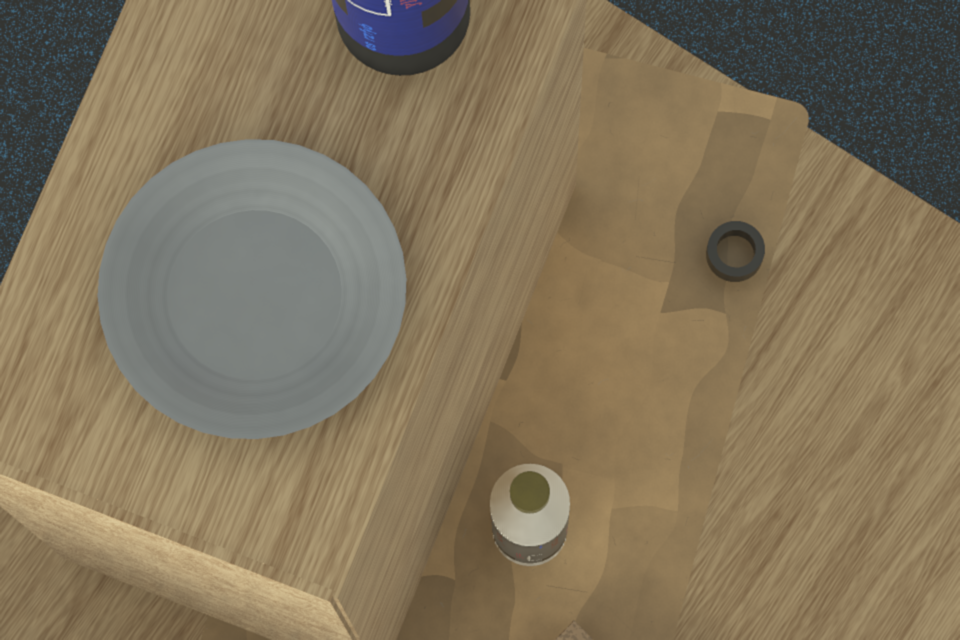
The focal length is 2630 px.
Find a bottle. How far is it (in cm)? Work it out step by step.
Location: (529, 514)
Opposite edges: (491, 515), (568, 515)
Size in the image = 568 − 491 = 77 px
Physical size ≈ 5.8 cm
Distance from the camera = focal length × physical size ÷ size in the image = 2630 × 5.8 ÷ 77 = 198.1 cm
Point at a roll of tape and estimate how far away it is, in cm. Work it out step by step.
Location: (741, 232)
Opposite edges: (735, 221), (735, 281)
Size in the image = 281 − 221 = 60 px
Physical size ≈ 5.0 cm
Distance from the camera = focal length × physical size ÷ size in the image = 2630 × 5.0 ÷ 60 = 219.2 cm
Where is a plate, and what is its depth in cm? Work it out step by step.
Location: (252, 289)
Opposite edges: (143, 397), (360, 180)
Size in the image = √((360 − 143)² + (397 − 180)²) = 307 px
Physical size ≈ 19.3 cm
Distance from the camera = focal length × physical size ÷ size in the image = 2630 × 19.3 ÷ 307 = 165.3 cm
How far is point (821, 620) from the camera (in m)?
2.11
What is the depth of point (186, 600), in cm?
205.7
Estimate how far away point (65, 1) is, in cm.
293.4
